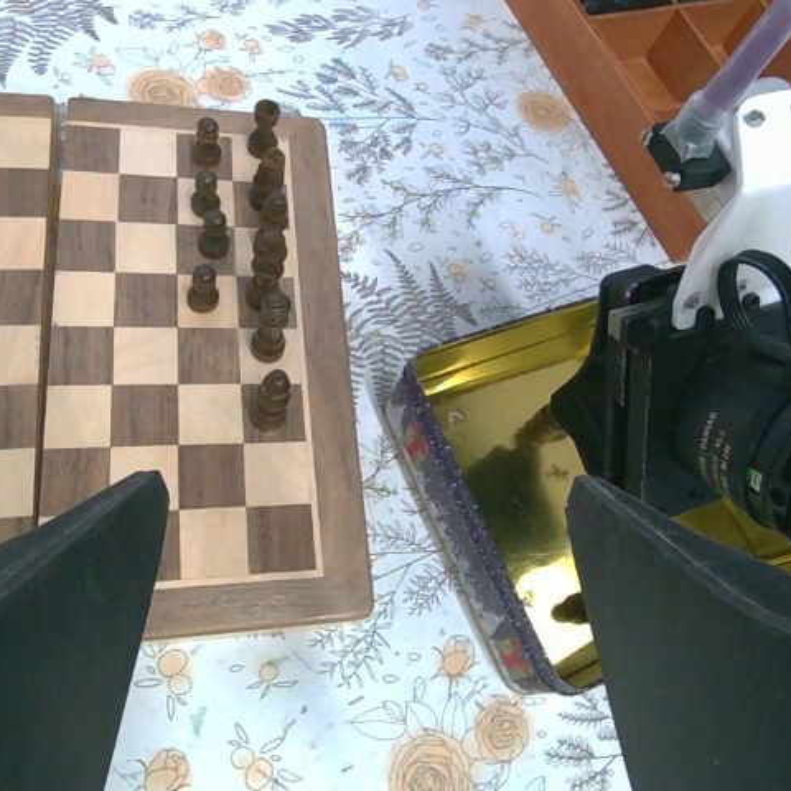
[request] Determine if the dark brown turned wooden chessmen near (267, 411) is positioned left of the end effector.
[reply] Yes.
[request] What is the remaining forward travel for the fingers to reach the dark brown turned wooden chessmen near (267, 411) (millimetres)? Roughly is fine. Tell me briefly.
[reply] 127 millimeters ahead.
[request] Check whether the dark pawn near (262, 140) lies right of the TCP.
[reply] No.
